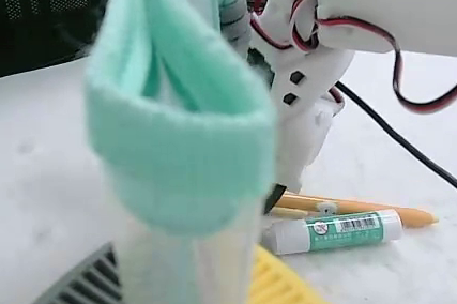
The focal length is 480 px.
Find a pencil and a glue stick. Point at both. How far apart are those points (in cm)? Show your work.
Pencil: at (413, 218), depth ≈ 30.9 cm
Glue stick: at (290, 237), depth ≈ 29.9 cm
Offset in the image plane ≈ 8.1 cm
Depth offset = 30.9 - 29.9 = 1.0 cm
Distance = √(offset in the image plane² + depth offset²) = √(8.1² + 1.0²) = 8.2 cm
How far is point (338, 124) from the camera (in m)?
0.393
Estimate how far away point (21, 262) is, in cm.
29.9
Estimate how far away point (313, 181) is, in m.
0.346
